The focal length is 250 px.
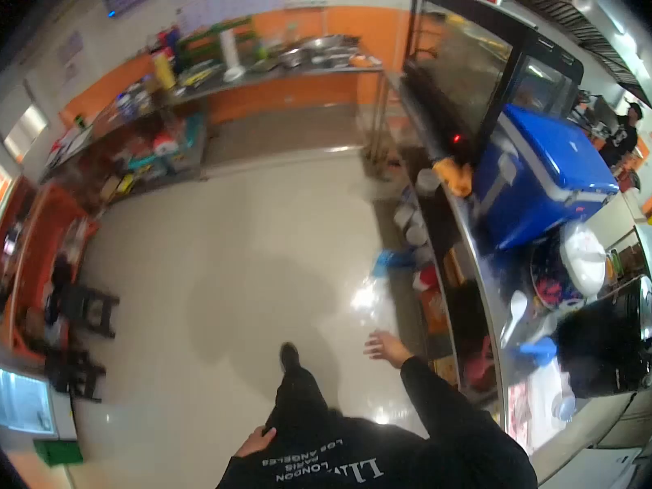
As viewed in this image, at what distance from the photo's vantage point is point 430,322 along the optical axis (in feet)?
4.350

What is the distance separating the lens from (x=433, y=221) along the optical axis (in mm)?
1131

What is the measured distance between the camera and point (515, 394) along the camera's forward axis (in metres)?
0.488

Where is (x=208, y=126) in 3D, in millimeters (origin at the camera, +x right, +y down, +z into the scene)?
(-957, -960, 1702)

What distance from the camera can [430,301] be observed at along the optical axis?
4.385ft

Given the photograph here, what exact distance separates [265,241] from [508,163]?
1730 mm

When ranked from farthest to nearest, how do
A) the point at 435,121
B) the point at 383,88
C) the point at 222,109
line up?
the point at 222,109
the point at 383,88
the point at 435,121

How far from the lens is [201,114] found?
1.567m

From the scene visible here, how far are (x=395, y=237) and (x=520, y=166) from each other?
3.586ft

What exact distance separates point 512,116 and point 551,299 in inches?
23.54

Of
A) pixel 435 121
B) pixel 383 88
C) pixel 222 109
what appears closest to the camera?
pixel 435 121

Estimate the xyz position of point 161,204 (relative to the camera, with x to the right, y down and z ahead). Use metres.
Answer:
(-1.433, -0.350, 1.815)

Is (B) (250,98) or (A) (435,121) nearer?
(A) (435,121)

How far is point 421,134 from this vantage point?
101.6 cm

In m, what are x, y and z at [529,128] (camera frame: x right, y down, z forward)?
(0.545, -0.317, 0.449)

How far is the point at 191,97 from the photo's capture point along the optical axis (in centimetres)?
138.8

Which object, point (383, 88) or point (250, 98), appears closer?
point (383, 88)

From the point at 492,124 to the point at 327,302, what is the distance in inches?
59.38

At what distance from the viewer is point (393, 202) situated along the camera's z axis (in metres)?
1.666

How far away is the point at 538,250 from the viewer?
584mm

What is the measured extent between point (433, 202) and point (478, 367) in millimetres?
801

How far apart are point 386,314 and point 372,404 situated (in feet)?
1.978
